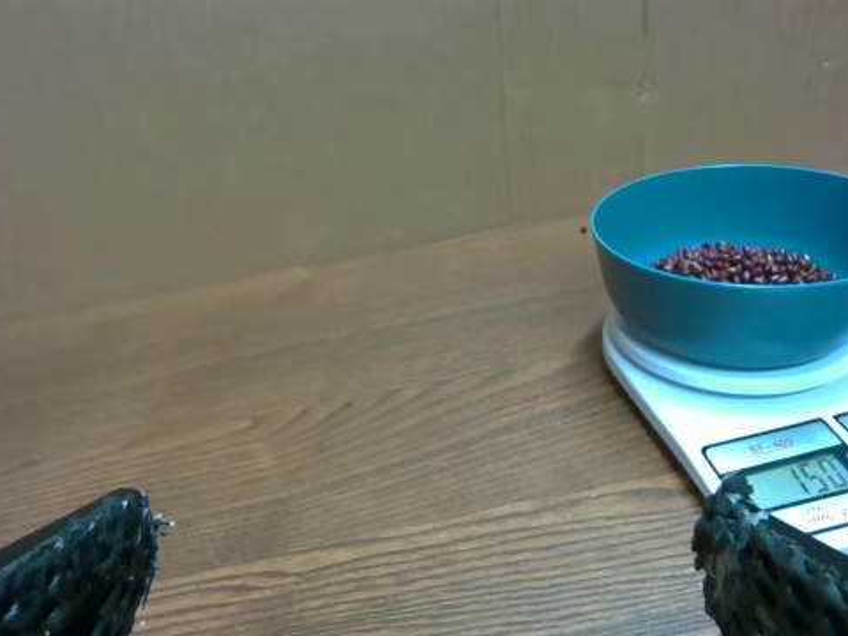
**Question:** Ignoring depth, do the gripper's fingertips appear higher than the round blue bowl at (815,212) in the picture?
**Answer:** no

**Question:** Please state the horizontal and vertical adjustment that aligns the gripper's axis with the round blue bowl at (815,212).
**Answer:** right: 24.0 centimetres; down: 2.5 centimetres

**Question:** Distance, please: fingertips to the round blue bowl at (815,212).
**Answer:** 37.2 centimetres

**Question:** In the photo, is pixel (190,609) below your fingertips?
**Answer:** yes

